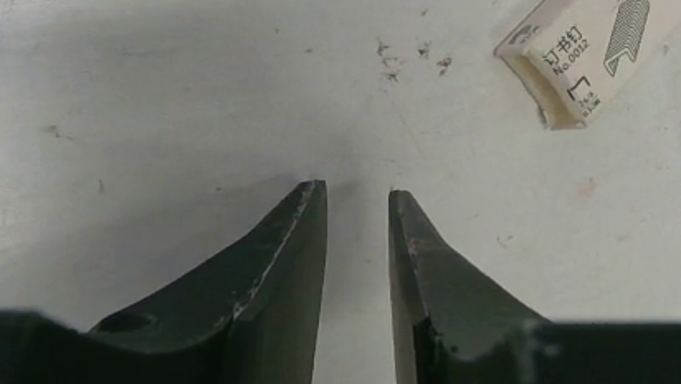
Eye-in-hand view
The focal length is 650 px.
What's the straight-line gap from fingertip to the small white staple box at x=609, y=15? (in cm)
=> 8.5 cm
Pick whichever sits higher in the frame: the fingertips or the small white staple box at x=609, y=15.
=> the small white staple box at x=609, y=15
